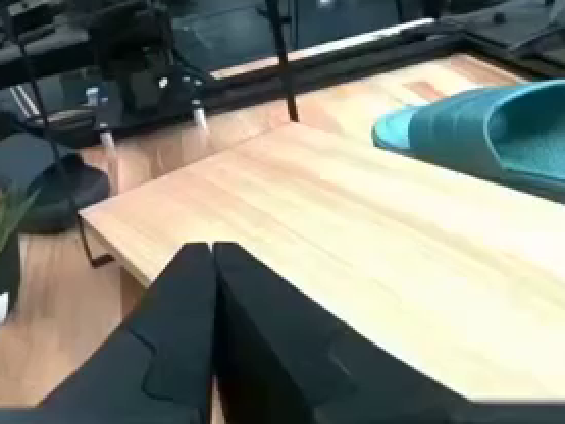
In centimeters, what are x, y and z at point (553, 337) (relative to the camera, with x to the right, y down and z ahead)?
(10.8, 5.0, 30.0)

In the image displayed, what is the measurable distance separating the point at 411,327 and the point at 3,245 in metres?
0.252

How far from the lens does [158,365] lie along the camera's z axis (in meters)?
0.065

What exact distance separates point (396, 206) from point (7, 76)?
852 mm

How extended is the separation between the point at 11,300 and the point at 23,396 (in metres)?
0.089

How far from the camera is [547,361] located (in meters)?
0.289

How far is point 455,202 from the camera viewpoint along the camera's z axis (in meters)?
0.408

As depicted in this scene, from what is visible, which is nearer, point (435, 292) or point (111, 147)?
point (435, 292)

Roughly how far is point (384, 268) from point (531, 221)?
3.29 inches

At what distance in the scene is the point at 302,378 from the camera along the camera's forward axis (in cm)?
6.6

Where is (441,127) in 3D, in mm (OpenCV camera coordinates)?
(112, -62, 508)

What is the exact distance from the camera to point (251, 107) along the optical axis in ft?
2.507

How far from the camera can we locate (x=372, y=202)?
1.385 ft

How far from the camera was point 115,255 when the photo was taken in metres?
0.422

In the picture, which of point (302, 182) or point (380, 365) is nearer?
point (380, 365)

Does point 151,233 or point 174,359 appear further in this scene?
point 151,233

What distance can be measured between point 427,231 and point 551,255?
0.202 ft

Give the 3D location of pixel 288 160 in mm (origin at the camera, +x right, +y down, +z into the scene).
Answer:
(3, -39, 499)

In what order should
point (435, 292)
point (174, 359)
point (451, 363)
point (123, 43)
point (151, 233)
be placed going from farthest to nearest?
point (123, 43) > point (151, 233) > point (435, 292) > point (451, 363) > point (174, 359)

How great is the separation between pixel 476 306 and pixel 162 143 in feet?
1.493

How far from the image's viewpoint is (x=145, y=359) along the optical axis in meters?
0.066

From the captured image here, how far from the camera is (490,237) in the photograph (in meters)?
0.371

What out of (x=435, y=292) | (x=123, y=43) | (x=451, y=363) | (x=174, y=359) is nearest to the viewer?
(x=174, y=359)
